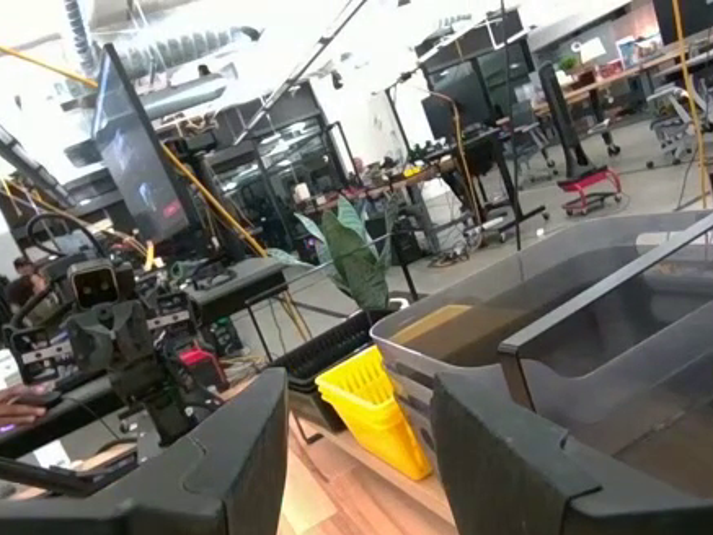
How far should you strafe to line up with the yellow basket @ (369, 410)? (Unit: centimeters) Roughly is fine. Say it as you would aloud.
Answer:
Three centimetres to the right
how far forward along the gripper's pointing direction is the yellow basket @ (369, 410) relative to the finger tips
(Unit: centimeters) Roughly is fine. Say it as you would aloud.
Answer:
Twenty-three centimetres
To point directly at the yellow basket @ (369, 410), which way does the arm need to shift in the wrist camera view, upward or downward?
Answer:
Down
